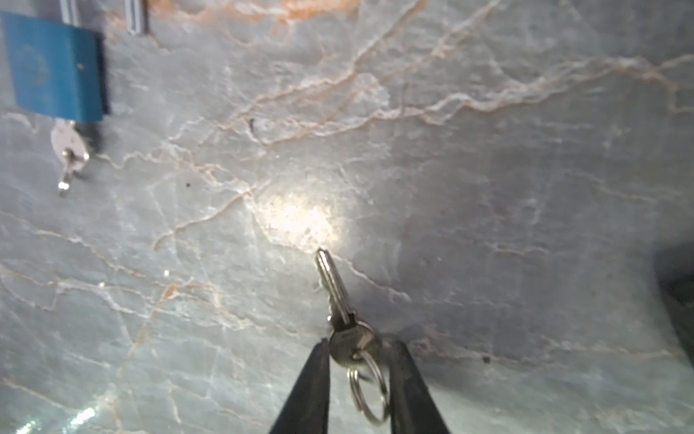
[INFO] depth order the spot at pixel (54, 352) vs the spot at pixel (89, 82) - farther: The spot at pixel (54, 352)
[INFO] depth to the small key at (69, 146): 9.6 cm
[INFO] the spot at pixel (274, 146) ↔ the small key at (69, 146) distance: 6.9 cm
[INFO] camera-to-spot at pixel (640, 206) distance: 6.7 cm
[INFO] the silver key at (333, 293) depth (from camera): 9.7 cm
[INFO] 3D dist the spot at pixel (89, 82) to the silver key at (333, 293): 9.3 cm
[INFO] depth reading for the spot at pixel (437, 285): 8.7 cm
